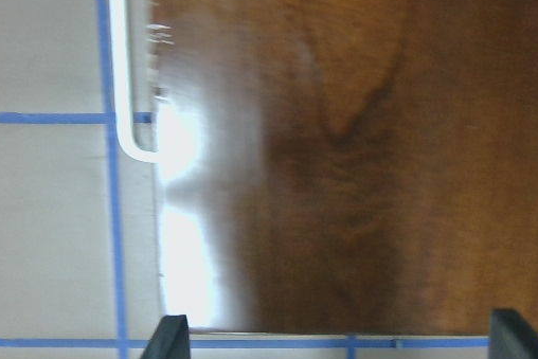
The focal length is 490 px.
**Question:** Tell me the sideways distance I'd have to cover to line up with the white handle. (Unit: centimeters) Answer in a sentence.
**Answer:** In the left-right direction, the white handle is displaced from the claw by 14.3 cm left.

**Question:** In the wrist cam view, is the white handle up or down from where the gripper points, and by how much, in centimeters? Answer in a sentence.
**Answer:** The tool-frame vertical offset from the gripper line to the white handle comes out to 6.5 cm up.

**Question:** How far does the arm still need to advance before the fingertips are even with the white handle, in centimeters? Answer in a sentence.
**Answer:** Measured along the approach axis, the fingertips are short of the white handle by 21.2 cm.

